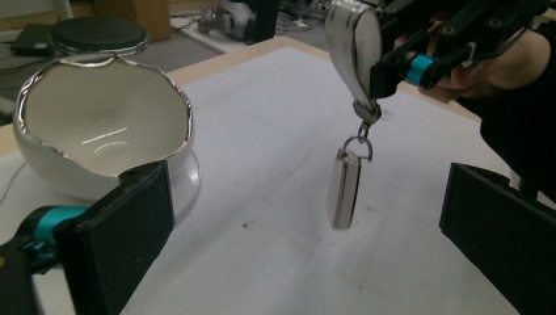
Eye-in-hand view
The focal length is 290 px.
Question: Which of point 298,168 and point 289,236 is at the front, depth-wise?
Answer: Point 289,236.

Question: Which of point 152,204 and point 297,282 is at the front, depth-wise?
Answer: Point 152,204.

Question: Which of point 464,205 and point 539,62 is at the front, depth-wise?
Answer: Point 464,205.

